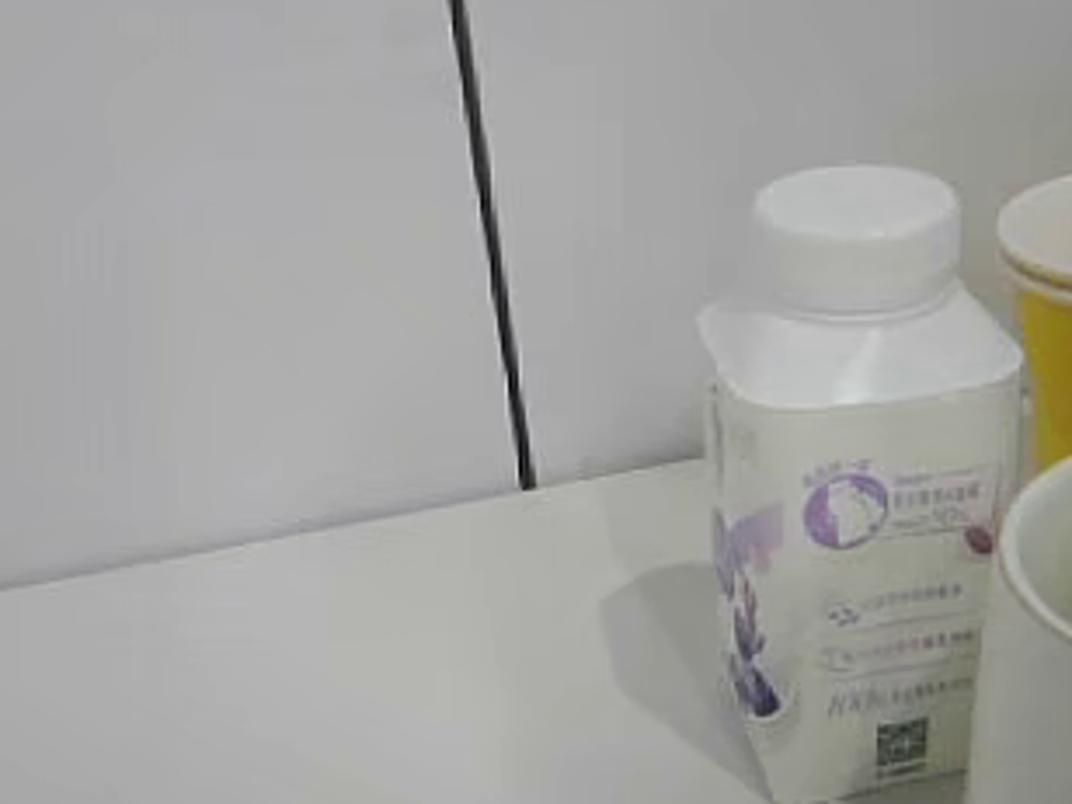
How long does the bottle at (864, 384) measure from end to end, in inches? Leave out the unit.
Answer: 4.9
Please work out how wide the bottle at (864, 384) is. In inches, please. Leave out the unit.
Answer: 2.3
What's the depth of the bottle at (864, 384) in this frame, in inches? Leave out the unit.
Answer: 12.2
